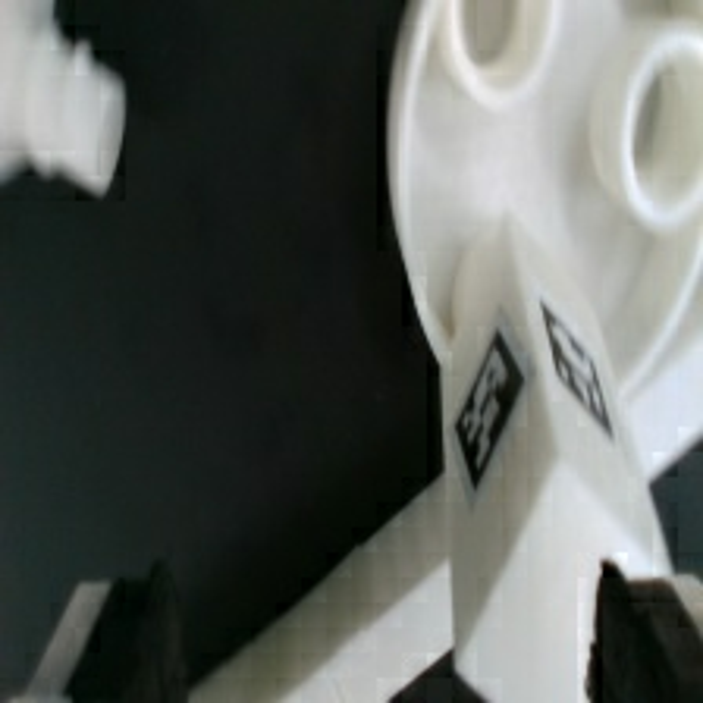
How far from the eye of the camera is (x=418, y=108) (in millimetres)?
165

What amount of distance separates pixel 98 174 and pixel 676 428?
0.196 metres

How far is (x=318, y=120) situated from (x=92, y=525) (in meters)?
0.130

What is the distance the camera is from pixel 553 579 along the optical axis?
10.9 centimetres

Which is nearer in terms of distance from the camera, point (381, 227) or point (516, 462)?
point (516, 462)

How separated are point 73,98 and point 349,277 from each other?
3.69 inches

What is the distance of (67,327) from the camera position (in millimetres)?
185

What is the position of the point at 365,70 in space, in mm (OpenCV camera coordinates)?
(3, -53, 171)

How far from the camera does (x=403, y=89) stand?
149 mm

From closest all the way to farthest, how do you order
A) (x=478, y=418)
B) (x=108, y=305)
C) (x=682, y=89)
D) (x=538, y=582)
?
(x=538, y=582) < (x=478, y=418) < (x=682, y=89) < (x=108, y=305)

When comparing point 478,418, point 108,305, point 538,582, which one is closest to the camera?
point 538,582

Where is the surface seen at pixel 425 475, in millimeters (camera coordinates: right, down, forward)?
(28, 30, 204)

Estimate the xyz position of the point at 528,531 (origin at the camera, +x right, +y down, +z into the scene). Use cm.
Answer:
(3.7, 2.3, 10.7)

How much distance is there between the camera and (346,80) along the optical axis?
0.171 metres

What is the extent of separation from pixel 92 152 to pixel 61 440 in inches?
3.07

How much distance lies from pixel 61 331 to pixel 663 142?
0.219 metres

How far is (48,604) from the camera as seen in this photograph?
209mm

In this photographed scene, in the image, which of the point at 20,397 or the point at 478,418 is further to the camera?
the point at 20,397

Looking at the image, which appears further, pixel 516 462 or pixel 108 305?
pixel 108 305

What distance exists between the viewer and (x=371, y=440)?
20.0 cm

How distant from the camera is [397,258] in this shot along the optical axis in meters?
0.185

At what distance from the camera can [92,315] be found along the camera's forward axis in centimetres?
18.4

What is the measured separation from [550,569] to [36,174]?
0.177m
